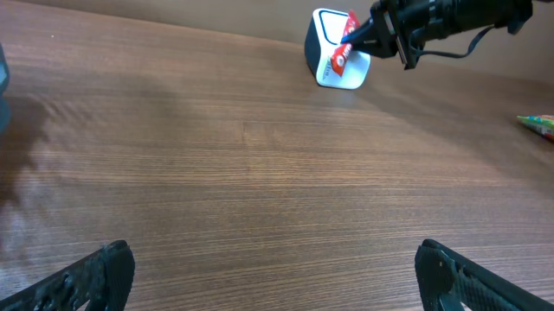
**Say whether the red sachet at [339, 59] is less than 500 millimeters from the pincer tips. (yes/no)**
Yes

